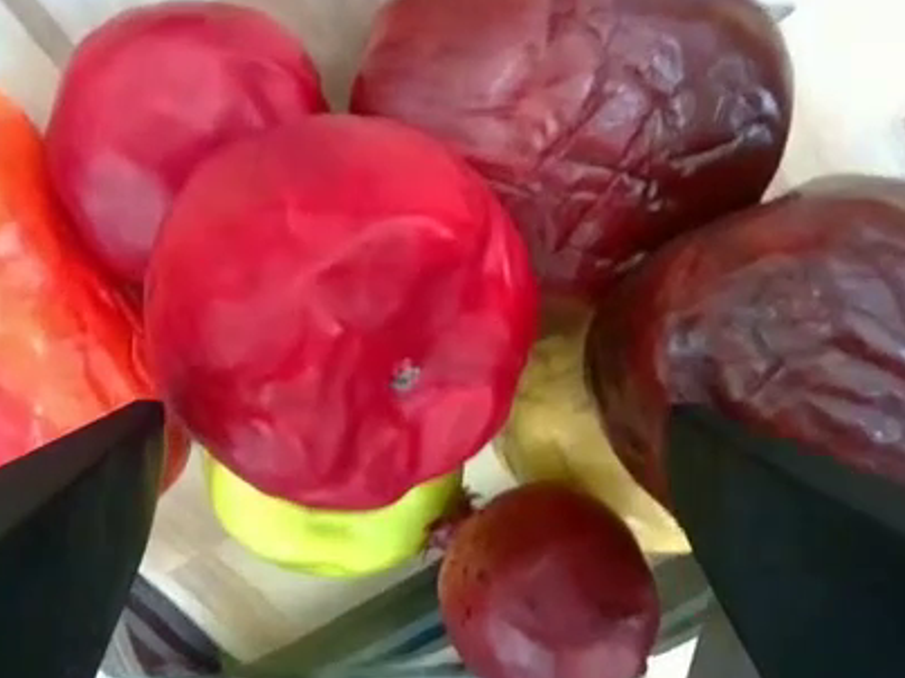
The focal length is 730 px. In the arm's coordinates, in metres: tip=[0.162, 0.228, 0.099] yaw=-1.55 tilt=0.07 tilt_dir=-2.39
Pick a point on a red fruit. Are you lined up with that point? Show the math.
Red fruit: pixel (337, 304)
Spot straight below the gripper: (420, 429)
Offset right in the image ≈ -0.013 m
Offset up in the image ≈ 0.022 m
Image right, in the arm's axes = (cos(yaw), sin(yaw)) = (cos(-1.55), sin(-1.55)) = (0.021, -1.000)
Image up, in the arm's axes = (-sin(yaw), cos(yaw)) = (1.000, 0.021)
Move = offset right × image right + offset up × image up = -0.013 × (0.021, -1.000) + 0.022 × (1.000, 0.021) = (0.022, 0.013) m
Goal = tip + move = (0.162, 0.228) + (0.022, 0.013) = (0.184, 0.241) m
Length of the move = √(0.022² + 0.013²) = 0.026 m
Lined up (within 0.02 m)? 0.026 ≥ 0.02, so no
